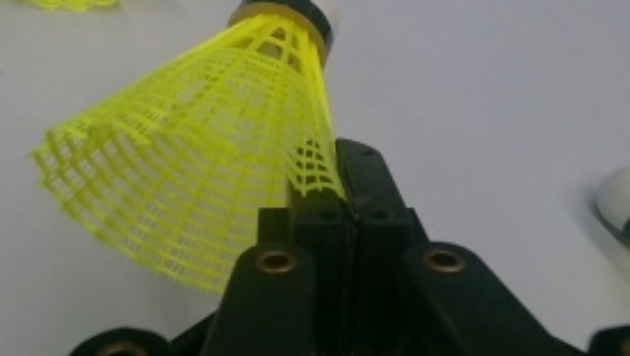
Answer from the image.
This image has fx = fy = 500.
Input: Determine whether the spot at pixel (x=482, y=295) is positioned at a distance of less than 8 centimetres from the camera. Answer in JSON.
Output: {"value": true}
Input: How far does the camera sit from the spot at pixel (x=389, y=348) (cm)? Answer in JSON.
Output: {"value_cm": 8.1}
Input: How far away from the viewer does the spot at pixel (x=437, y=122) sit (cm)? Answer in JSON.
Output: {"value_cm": 21.6}
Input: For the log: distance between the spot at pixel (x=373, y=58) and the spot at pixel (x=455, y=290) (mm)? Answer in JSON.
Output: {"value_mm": 176}
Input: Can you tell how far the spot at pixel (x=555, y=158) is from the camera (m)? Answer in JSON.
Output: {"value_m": 0.224}
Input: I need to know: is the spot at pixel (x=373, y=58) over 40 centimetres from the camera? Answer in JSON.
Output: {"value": false}
